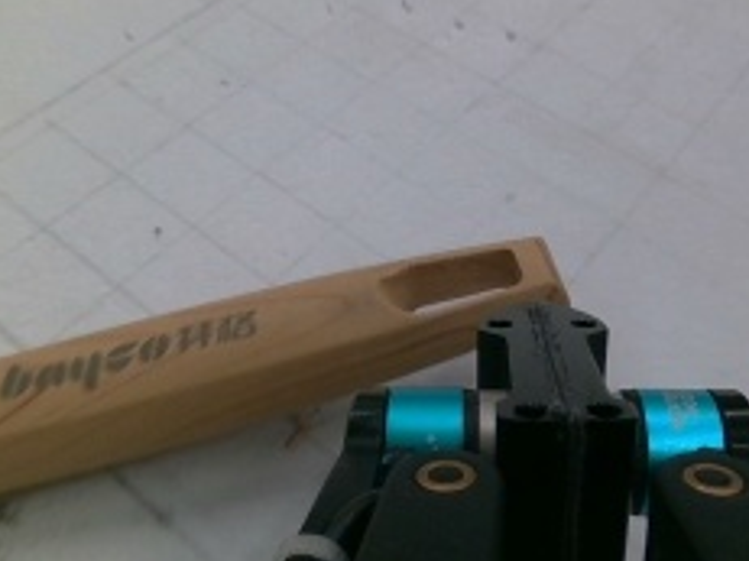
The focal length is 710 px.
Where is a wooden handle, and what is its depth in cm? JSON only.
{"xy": [72, 406], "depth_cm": 10.7}
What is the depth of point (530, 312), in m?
0.10
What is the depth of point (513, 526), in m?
0.08
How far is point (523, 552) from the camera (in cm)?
7.9
